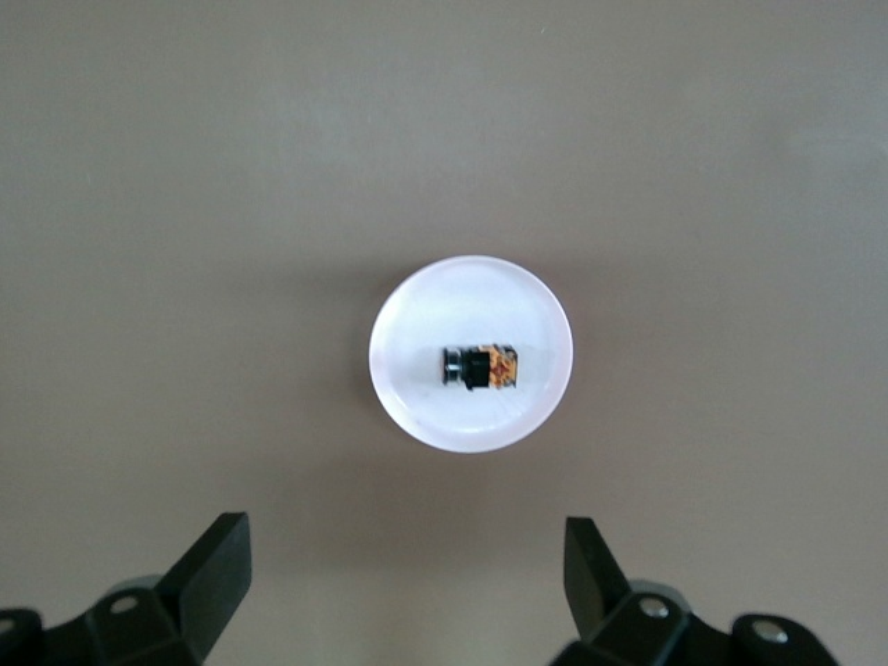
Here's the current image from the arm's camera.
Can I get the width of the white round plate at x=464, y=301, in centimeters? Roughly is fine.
19 centimeters
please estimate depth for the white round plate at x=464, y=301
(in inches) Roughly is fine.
19 inches
